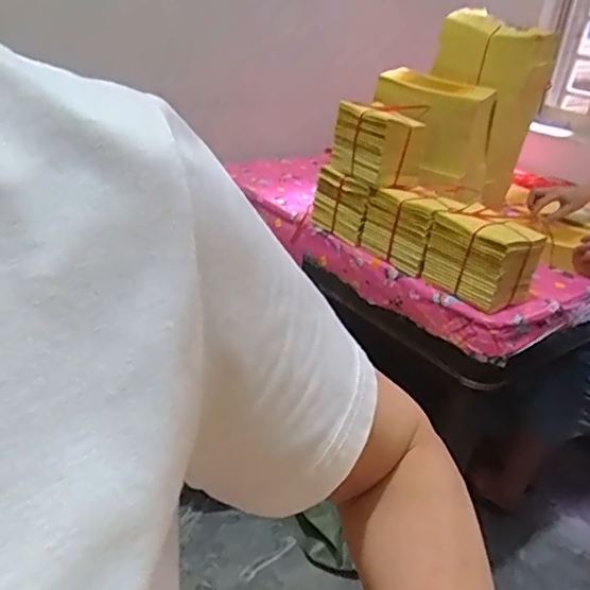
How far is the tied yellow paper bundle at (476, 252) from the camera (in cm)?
110.6
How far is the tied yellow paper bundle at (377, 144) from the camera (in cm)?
124.3
